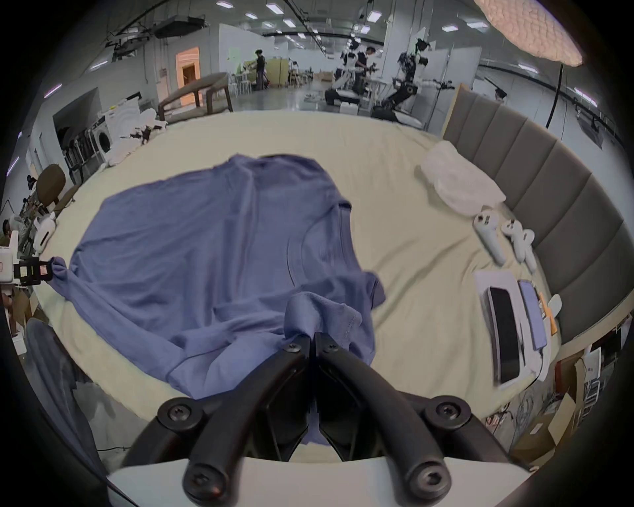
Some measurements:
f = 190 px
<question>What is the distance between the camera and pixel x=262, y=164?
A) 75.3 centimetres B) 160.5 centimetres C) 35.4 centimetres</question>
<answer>C)</answer>
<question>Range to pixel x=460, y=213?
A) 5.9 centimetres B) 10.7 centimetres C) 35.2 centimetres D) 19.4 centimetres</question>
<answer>C)</answer>
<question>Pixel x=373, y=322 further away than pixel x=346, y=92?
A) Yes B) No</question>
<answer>B)</answer>
